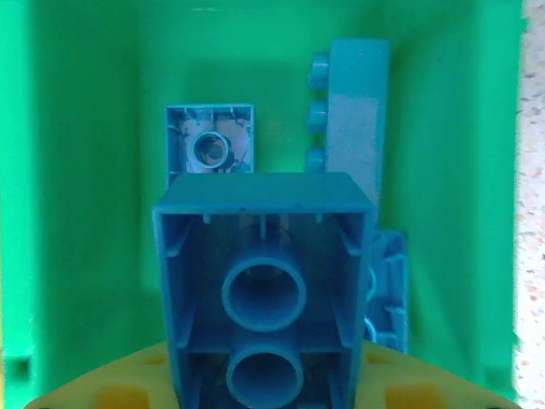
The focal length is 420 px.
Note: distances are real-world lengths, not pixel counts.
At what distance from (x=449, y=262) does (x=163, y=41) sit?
132mm

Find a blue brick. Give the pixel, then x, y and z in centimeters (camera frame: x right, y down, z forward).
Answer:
(260, 299), at (-0.2, 1.5, 6.8)

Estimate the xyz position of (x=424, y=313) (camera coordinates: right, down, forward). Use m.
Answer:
(0.045, 0.032, 0.125)

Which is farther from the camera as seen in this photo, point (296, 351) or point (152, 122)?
point (152, 122)

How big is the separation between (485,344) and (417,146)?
0.06m

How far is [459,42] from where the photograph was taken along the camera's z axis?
0.10 m

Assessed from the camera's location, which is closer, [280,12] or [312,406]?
[312,406]

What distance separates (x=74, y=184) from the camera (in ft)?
0.37

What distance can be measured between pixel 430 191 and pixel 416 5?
5.6 centimetres

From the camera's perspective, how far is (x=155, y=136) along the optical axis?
0.551 feet

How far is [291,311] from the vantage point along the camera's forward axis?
0.06 m

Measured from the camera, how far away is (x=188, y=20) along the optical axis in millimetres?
164

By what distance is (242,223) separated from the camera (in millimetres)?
69

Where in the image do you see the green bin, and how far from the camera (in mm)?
(13,158), 95 mm

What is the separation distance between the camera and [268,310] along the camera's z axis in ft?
0.22

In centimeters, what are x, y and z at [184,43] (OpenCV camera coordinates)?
(-3.5, -6.4, 16.6)

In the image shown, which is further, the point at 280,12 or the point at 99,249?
the point at 280,12

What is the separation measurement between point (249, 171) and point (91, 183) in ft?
0.18

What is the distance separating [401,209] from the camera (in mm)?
139
